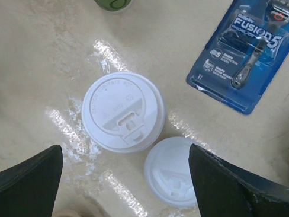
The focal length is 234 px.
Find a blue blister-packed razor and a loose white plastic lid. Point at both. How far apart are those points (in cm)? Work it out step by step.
Blue blister-packed razor: pixel (250, 41), depth ≈ 31.5 cm
Loose white plastic lid: pixel (173, 170), depth ≈ 32.4 cm
Difference in the image plane ≈ 20.6 cm
Depth difference = 32.4 − 31.5 = 0.9 cm
Total distance = √(difference in the image plane² + depth difference²) = √(20.6² + 0.9²) = 20.6 cm
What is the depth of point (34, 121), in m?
0.391
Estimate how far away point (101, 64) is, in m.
0.374
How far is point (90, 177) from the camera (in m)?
0.367
